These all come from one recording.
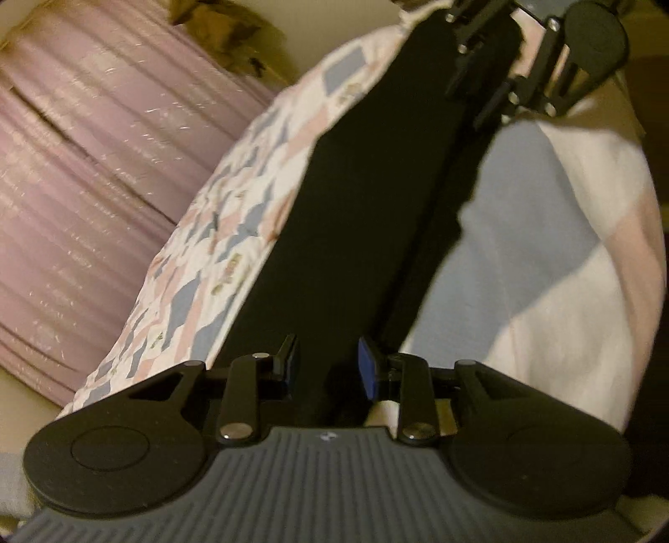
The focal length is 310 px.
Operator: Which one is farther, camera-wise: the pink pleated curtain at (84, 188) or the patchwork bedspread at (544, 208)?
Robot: pink pleated curtain
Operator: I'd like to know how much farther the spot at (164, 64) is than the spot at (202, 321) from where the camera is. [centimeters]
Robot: 109
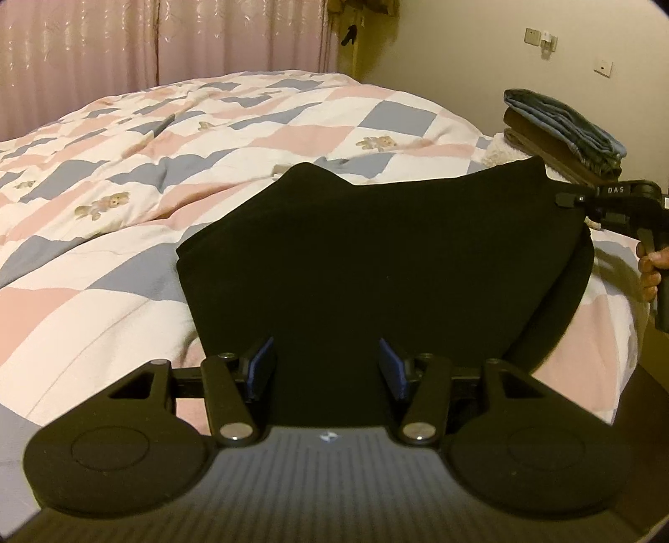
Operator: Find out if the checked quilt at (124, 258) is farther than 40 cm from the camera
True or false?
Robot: false
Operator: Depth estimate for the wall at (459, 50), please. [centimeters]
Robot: 135
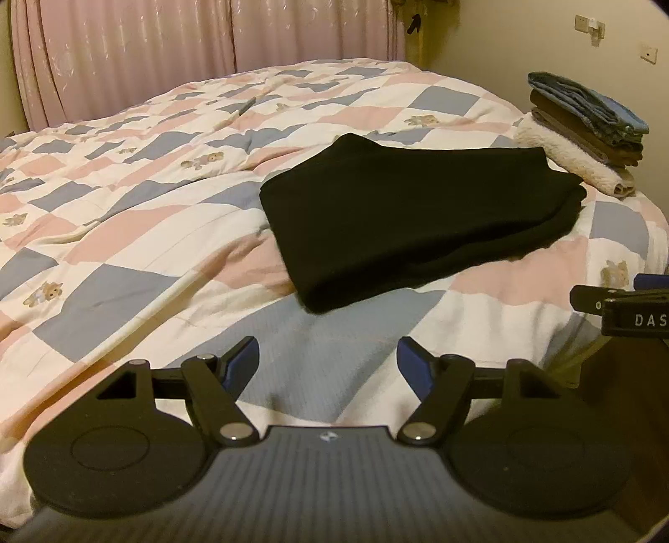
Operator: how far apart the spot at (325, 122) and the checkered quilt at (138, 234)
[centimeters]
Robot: 45
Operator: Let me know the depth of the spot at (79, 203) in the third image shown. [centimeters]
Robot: 46
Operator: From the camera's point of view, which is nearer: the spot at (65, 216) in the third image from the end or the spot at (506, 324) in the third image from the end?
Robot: spot at (506, 324) in the third image from the end
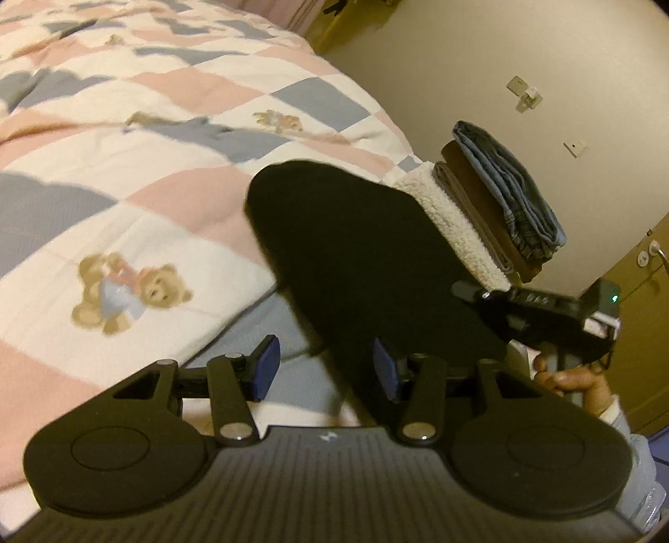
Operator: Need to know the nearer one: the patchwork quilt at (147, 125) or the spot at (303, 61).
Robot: patchwork quilt at (147, 125)
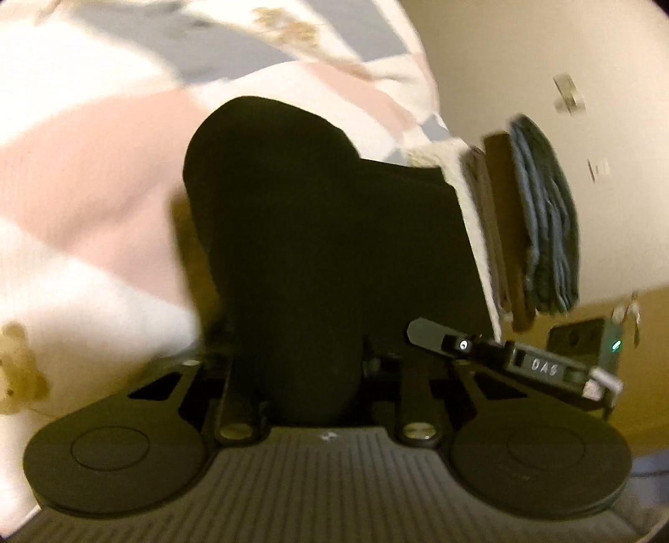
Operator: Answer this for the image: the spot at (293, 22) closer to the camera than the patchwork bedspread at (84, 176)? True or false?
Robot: false
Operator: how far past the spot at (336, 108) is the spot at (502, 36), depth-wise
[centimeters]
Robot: 73
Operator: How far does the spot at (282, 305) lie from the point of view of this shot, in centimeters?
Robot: 8
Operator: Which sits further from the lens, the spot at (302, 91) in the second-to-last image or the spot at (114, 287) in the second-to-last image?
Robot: spot at (302, 91) in the second-to-last image
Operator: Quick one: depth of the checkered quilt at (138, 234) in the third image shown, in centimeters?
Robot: 34
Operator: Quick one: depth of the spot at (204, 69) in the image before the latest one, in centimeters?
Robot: 40
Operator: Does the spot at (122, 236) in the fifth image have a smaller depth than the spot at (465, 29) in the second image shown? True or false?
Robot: true
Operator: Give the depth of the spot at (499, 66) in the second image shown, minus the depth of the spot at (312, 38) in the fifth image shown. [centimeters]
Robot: 94
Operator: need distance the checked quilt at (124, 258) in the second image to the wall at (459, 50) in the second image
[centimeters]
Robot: 190
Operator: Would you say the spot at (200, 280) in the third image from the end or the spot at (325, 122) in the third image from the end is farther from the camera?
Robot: spot at (325, 122) in the third image from the end
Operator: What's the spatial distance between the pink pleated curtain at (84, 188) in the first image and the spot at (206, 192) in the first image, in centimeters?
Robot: 104
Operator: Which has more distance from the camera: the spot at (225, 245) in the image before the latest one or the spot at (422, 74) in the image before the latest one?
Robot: spot at (422, 74) in the image before the latest one
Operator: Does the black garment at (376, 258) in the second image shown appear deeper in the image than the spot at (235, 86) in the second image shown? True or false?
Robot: false
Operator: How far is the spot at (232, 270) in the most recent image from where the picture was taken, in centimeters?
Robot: 8
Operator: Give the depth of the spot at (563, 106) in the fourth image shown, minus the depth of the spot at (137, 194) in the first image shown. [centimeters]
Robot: -64
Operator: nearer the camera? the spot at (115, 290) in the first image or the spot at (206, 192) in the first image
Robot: spot at (206, 192) in the first image
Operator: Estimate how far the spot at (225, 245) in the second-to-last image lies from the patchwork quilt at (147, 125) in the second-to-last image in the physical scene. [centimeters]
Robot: 19
